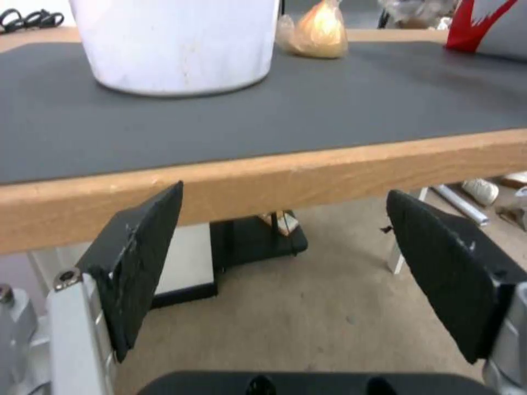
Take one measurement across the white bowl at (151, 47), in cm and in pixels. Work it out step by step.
Real size ≈ 17.0 cm
Edges: (84, 47), (272, 47)
Size in the image = 272 - 84 = 188 px
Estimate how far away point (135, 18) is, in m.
0.191
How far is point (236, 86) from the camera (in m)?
0.243
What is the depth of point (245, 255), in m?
1.189
